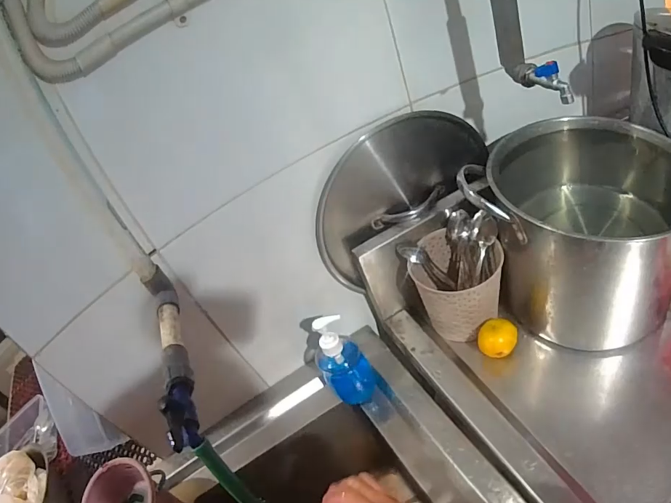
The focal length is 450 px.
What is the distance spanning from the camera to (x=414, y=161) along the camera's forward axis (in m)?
0.684

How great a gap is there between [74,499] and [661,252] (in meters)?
1.151

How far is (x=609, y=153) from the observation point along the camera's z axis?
0.866 metres

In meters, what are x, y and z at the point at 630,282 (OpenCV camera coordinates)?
(0.419, 0.034, 0.544)

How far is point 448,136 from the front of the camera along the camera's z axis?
0.668 m

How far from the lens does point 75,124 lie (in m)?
0.444

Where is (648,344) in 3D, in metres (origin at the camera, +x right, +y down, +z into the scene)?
(0.487, 0.135, 0.569)

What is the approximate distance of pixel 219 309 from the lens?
0.661 m

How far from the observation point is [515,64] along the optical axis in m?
0.496

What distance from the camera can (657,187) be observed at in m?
0.647

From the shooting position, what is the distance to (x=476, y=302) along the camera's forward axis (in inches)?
24.27

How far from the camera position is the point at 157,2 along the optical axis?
1.359 ft

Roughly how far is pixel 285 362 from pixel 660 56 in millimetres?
798

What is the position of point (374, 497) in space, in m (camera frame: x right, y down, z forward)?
(0.030, 0.245, 0.401)
